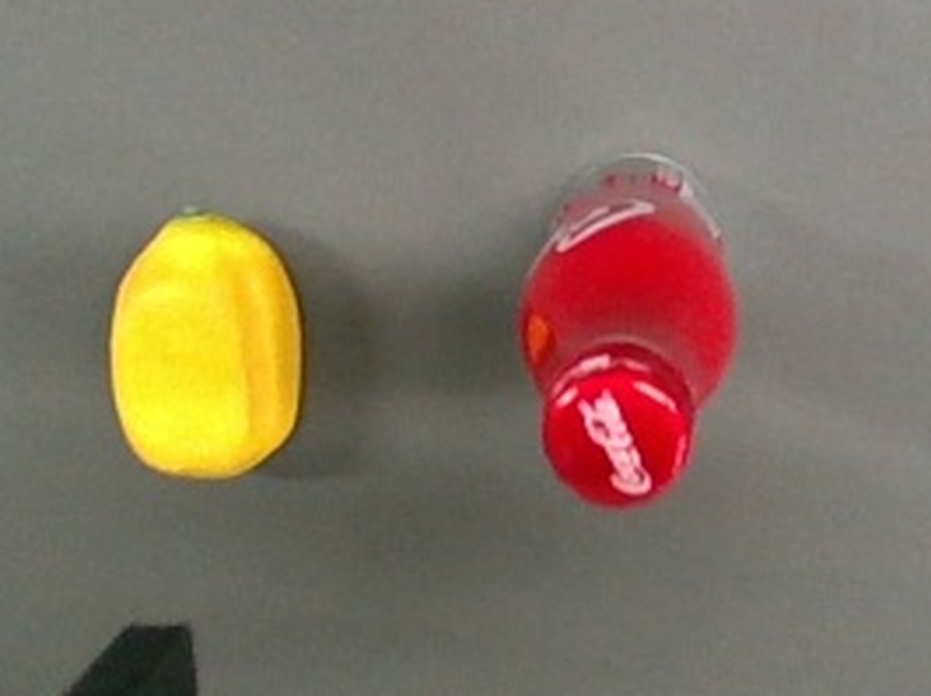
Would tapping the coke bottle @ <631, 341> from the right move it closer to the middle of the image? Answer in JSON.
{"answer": "yes"}

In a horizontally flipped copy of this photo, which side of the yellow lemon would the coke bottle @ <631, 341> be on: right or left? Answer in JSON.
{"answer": "left"}

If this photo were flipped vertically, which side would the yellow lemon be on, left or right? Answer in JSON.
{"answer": "left"}

